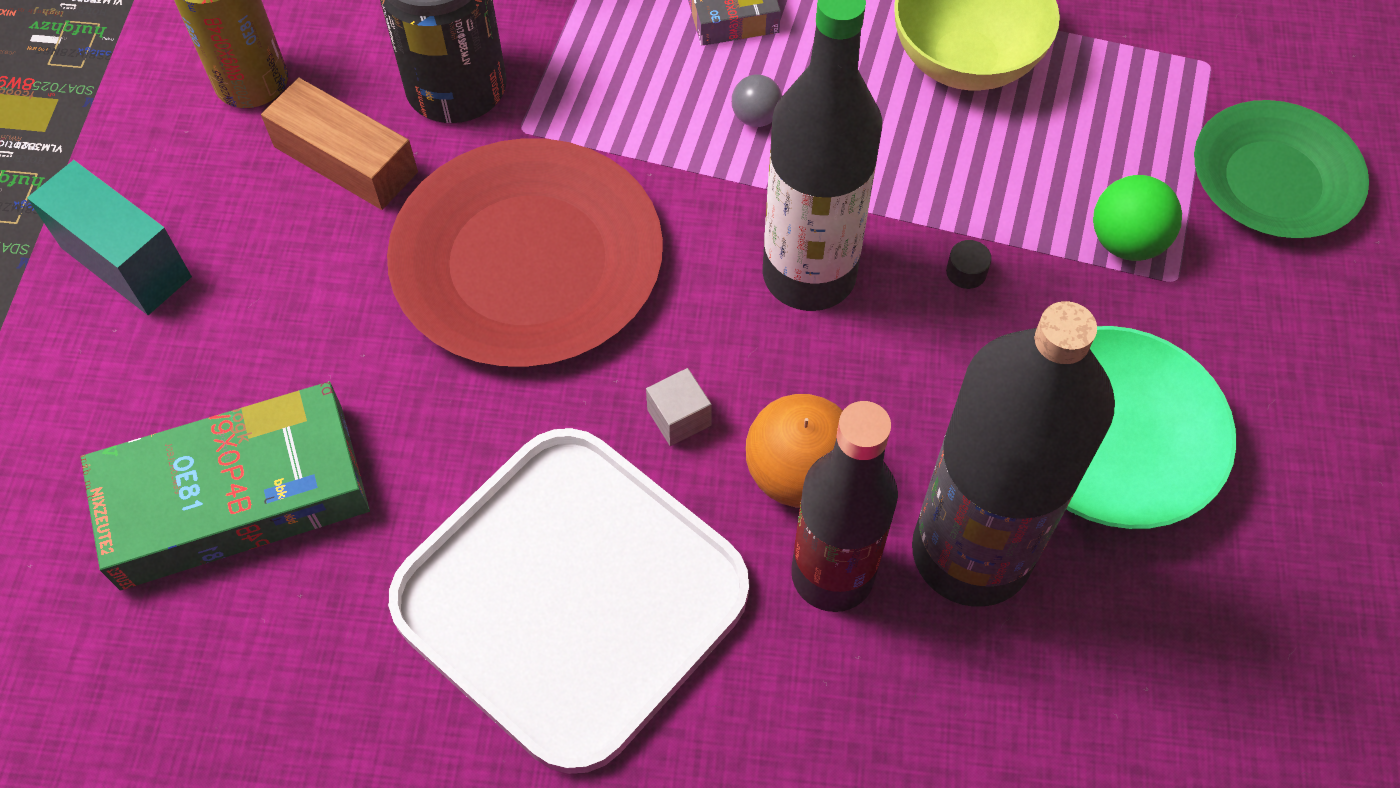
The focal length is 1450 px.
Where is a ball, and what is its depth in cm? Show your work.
Position in the image: (1137, 217)
Opposite edges: (1093, 218), (1181, 218)
Size in pixels = 1181 - 1093 = 88 px
Actual size: about 6.6 cm
Depth = focal length * actual size / size in pixels = 1450 * 6.6 / 88 = 108.8 cm
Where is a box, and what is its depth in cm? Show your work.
Position in the image: (222, 486)
Opposite edges: (92, 525), (352, 447)
Size in pixels = sqrt((352 - 92)^2 + (525 - 447)^2) = 271 px
Actual size: about 18.6 cm
Depth = focal length * actual size / size in pixels = 1450 * 18.6 / 271 = 99.5 cm
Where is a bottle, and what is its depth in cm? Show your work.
Position in the image: (1013, 457)
Opposite edges: (951, 418), (1077, 486)
Size in pixels = sqrt((1077 - 951)^2 + (486 - 418)^2) = 143 px
Actual size: about 8.4 cm
Depth = focal length * actual size / size in pixels = 1450 * 8.4 / 143 = 85.2 cm
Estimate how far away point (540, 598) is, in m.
1.025
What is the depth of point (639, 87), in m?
1.251
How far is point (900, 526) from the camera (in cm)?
105.5
